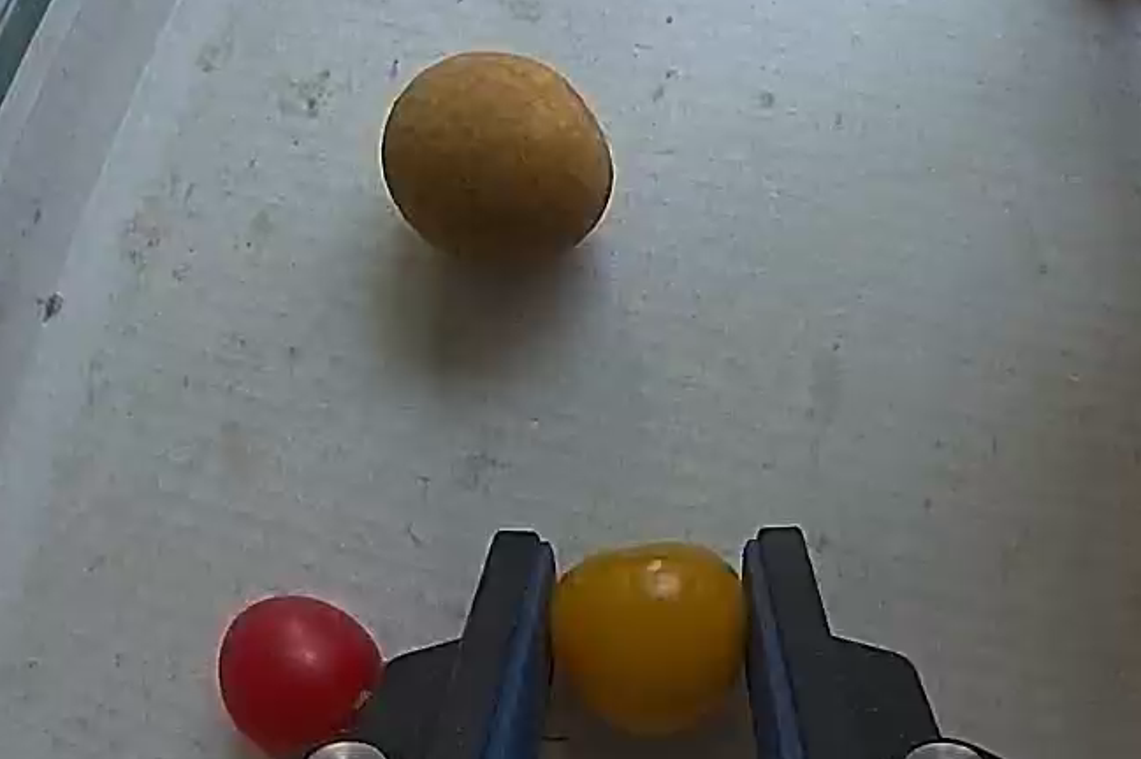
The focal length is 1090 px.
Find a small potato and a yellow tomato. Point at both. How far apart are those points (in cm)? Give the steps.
Small potato: at (498, 157), depth ≈ 12.3 cm
Yellow tomato: at (654, 617), depth ≈ 10.9 cm
Difference across the image ≈ 5.2 cm
Depth difference = 12.3 − 10.9 = 1.4 cm
Straight-line distance = √(difference across the image² + depth difference²) = √(5.2² + 1.4²) = 5.4 cm
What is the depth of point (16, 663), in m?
0.127
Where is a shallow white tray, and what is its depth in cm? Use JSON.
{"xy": [987, 252], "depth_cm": 14.4}
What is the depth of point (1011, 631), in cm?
12.8
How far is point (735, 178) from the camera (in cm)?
14.7
